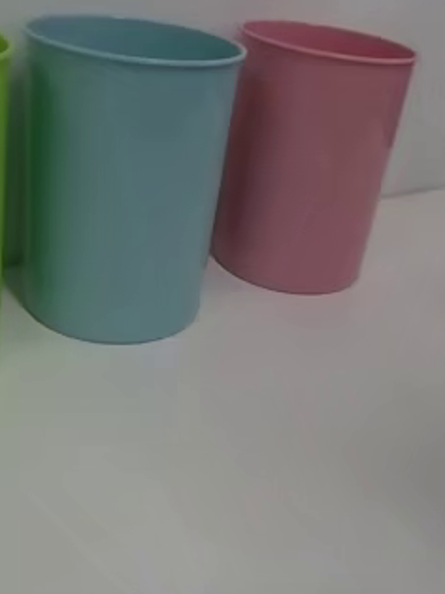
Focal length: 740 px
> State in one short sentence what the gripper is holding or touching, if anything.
No gripper is visible, and nothing in view appears to be held or touched.
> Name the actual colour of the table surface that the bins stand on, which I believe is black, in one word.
White
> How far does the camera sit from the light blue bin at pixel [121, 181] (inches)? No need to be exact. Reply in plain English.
19 in.
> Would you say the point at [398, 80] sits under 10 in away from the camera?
No
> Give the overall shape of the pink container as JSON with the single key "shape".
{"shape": "tapered cylinder"}
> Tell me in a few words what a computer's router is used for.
Directing traffic between networks
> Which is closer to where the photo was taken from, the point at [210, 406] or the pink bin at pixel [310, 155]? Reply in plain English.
It looks like the point at [210, 406] is nearer.
